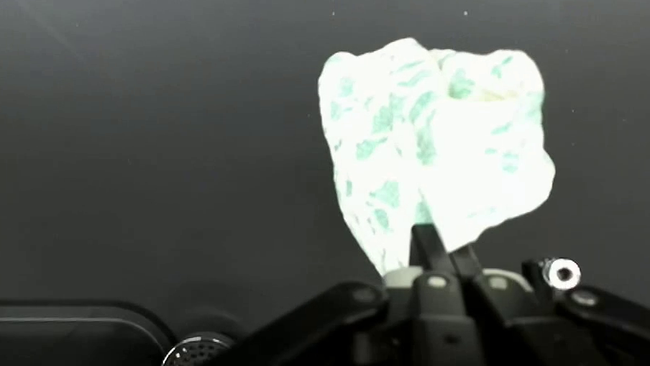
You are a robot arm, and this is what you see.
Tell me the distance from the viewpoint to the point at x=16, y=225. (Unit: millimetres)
538 millimetres
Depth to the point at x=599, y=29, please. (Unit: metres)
0.484 metres
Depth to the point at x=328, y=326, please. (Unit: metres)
0.106 metres
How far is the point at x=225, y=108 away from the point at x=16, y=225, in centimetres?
24.4 centimetres
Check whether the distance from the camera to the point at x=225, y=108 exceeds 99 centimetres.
no
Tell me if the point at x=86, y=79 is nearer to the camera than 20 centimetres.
no
